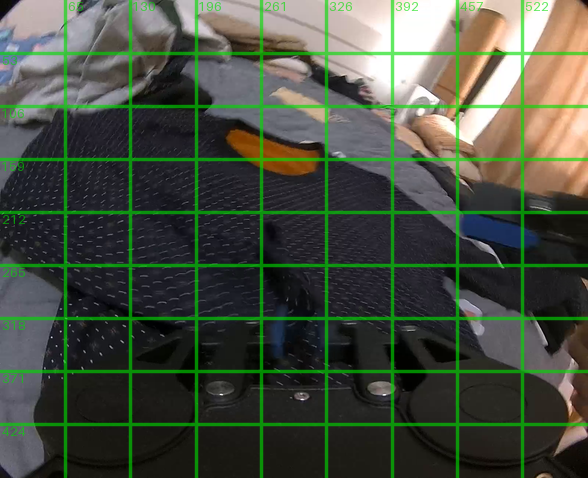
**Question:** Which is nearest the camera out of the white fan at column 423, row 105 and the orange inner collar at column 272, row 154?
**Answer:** the orange inner collar

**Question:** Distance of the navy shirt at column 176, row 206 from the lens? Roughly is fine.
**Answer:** 23 cm

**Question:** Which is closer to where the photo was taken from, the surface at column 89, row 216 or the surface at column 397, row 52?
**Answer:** the surface at column 89, row 216

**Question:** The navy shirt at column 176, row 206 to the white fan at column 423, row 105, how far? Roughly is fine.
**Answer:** 187 cm

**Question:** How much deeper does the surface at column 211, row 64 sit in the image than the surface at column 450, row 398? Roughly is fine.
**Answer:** 77 cm

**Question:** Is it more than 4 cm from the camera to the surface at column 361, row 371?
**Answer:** yes

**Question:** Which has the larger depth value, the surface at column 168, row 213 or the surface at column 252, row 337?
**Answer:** the surface at column 168, row 213

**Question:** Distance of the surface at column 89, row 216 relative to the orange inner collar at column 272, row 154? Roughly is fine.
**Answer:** 28 cm

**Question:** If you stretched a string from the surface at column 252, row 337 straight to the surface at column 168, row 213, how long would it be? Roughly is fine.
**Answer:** 18 cm

